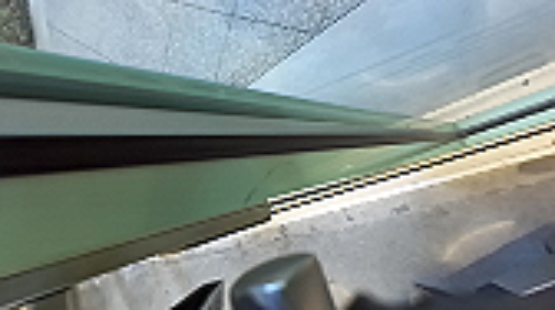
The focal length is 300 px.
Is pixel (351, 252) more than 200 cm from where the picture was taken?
no
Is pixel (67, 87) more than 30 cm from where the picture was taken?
no
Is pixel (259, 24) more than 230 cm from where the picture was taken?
no
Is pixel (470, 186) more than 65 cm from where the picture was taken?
yes
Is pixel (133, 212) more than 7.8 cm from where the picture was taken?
yes
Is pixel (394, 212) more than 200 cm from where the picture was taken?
no
